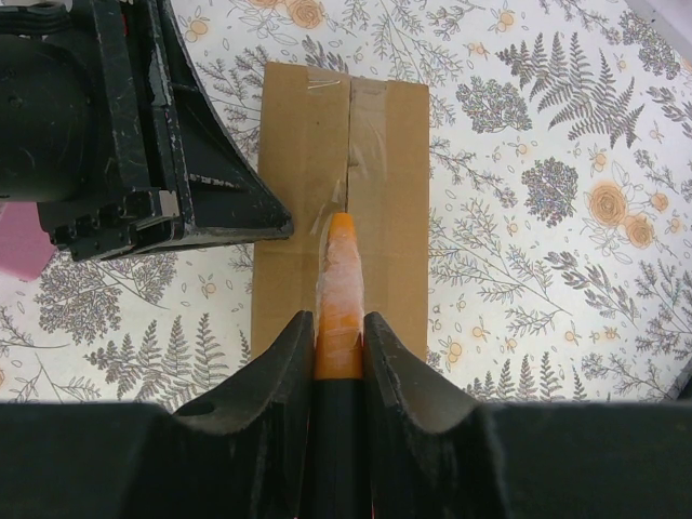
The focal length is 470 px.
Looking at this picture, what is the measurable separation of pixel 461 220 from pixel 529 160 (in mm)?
88

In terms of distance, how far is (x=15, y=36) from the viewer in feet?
0.490

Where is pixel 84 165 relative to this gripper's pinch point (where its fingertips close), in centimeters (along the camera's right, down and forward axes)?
(-9.0, -5.3, 1.5)

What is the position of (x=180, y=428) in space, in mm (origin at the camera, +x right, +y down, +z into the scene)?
(-12, 13, 34)

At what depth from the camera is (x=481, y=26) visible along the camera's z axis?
423mm

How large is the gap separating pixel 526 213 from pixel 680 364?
0.207 m

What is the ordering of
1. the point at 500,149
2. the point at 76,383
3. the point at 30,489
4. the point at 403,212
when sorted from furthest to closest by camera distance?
the point at 500,149, the point at 76,383, the point at 403,212, the point at 30,489

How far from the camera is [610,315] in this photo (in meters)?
0.422

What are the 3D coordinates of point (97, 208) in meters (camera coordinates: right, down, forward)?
(-0.090, -0.019, 0.168)

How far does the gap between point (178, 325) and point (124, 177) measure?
210mm

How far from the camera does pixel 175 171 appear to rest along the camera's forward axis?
0.173m

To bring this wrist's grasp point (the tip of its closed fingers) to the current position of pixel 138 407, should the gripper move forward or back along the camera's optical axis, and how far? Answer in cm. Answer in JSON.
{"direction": "back", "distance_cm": 11.6}

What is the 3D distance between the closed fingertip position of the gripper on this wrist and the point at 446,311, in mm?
257

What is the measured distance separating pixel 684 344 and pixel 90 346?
51.2 cm

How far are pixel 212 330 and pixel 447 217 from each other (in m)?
0.211

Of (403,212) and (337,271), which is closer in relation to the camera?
(337,271)

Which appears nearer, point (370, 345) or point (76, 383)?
point (370, 345)

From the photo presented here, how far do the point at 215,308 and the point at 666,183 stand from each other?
0.432 meters

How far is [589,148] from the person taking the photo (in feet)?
1.427

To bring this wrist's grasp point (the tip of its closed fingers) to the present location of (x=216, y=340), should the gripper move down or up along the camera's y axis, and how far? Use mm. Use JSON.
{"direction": "down", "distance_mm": 41}

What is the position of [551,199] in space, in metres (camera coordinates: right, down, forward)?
(0.185, -0.054, 0.421)

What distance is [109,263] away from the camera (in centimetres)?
33.9

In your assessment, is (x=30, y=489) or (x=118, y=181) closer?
(x=30, y=489)

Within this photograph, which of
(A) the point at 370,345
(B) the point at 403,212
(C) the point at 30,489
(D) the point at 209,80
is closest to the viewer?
(C) the point at 30,489

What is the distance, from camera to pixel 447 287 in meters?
0.392

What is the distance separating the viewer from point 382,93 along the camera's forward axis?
0.266 m

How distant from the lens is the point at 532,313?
1.333 feet
